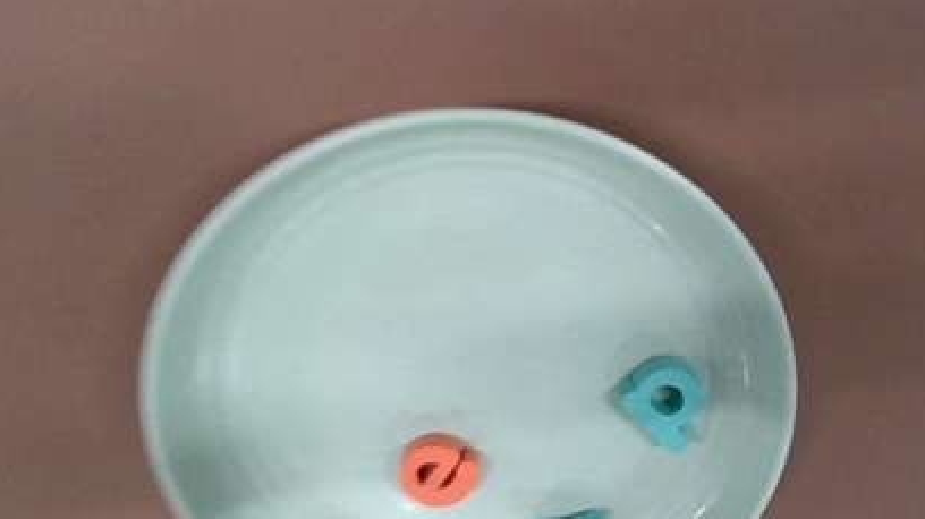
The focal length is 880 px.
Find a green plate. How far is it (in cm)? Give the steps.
Position in the image: (406, 264)
Endpoints: (139, 389), (796, 389)
Size in pixels = 796 − 139 = 657 px
True size ≈ 19.7 cm
Depth = focal length × true size ÷ size in pixels = 880 × 19.7 ÷ 657 = 26.4 cm
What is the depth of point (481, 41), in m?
0.243
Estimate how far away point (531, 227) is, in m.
0.264
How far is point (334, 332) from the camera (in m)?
0.275
